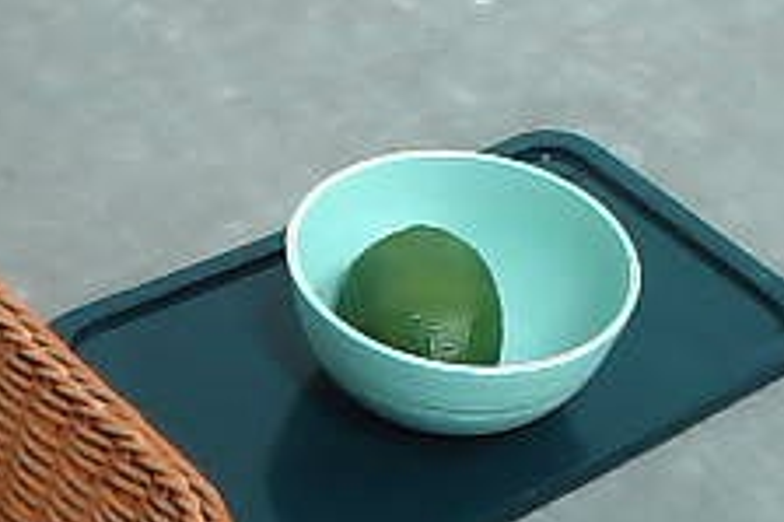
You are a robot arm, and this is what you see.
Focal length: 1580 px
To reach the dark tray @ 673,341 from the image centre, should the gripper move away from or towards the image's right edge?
Towards
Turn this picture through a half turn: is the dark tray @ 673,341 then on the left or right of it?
Left
